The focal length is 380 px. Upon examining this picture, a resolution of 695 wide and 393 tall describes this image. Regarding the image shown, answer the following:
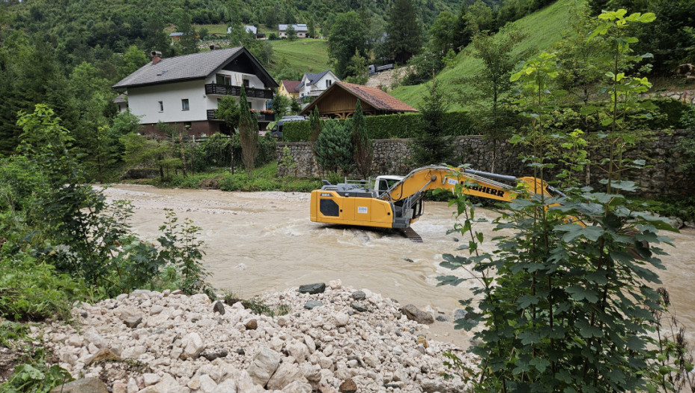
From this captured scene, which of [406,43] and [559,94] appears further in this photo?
[406,43]

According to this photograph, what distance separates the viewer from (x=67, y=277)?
4.29 metres

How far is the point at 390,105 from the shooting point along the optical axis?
82.3 feet

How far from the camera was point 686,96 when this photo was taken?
14.3 meters

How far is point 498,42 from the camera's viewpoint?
55.8ft

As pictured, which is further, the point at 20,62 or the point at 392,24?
the point at 392,24

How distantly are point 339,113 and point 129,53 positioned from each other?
4930 cm

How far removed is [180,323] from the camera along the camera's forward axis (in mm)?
3955

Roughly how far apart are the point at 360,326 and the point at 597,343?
330 centimetres

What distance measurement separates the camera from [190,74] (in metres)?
32.3

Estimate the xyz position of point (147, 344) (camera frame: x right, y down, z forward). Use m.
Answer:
(-1.85, 1.37, 3.48)

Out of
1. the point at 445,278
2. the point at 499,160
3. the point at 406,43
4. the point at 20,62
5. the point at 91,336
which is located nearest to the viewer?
the point at 445,278

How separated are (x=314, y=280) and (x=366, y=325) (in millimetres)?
2966

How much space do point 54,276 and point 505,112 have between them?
1575cm

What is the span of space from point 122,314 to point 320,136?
18012 millimetres

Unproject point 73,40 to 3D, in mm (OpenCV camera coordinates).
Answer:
(-57421, -32500, 78533)

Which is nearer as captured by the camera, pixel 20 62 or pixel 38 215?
pixel 38 215

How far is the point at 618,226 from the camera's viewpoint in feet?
6.31

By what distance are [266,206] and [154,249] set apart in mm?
12329

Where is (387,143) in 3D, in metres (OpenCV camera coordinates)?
(2.32, -3.05, 21.71)

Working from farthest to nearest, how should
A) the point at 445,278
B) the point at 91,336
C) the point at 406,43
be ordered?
the point at 406,43
the point at 91,336
the point at 445,278

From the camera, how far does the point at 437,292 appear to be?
7428 mm

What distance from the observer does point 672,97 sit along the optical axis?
14052 millimetres
